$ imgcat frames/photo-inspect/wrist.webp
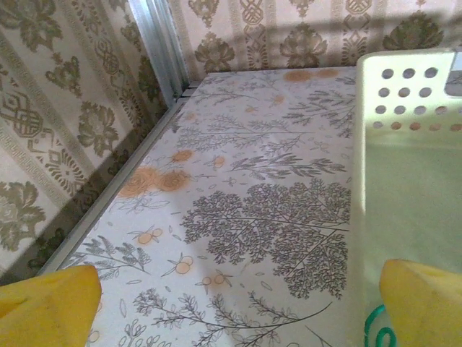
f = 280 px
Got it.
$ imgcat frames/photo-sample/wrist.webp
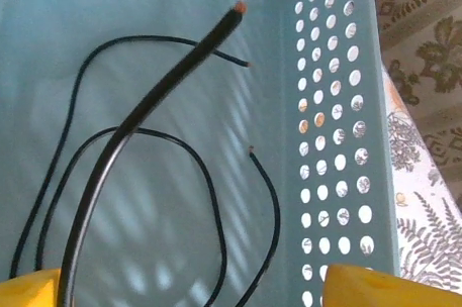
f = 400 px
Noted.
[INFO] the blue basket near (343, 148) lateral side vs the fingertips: right
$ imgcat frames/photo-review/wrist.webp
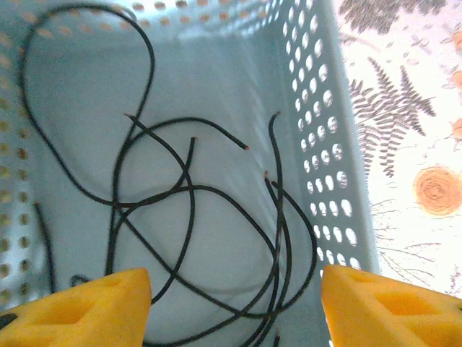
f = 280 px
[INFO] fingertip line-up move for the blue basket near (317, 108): right 49 mm / up 36 mm
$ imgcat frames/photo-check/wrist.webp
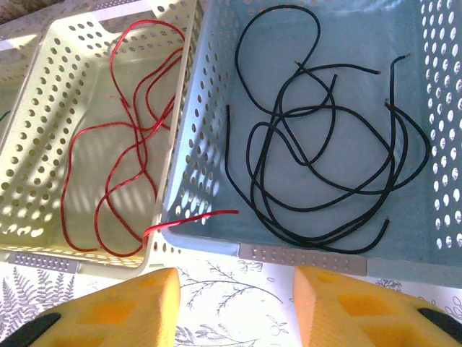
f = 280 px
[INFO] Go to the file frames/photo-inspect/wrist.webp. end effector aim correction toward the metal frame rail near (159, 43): left 121 mm / up 64 mm
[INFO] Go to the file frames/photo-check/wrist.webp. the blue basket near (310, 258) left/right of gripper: right
